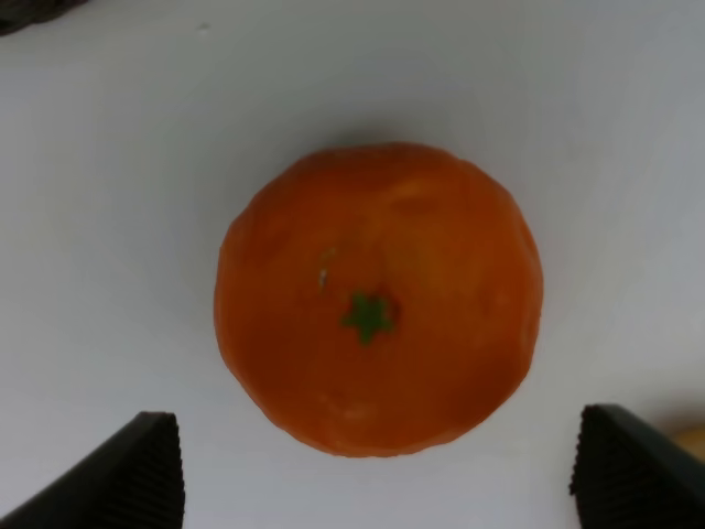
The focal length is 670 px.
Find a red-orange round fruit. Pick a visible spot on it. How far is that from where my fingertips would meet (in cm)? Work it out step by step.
Where the fingertips would meet: pixel (377, 432), depth ≈ 12.4 cm
Red-orange round fruit: pixel (380, 285), depth ≈ 14.2 cm
Ahead = object depth - fingertip depth = 14.2 - 12.4 = 1.8 cm
Right of the fingertips ≈ 0.1 cm
Down from the fingertips ≈ -2.7 cm
Total distance = sqrt(ahead^2 + right^2 + down^2) = sqrt(1.8^2 + 0.1^2 + (-2.7)^2) = 3.2 cm
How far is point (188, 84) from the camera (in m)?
0.184
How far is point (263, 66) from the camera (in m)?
0.182
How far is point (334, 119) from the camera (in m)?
0.184
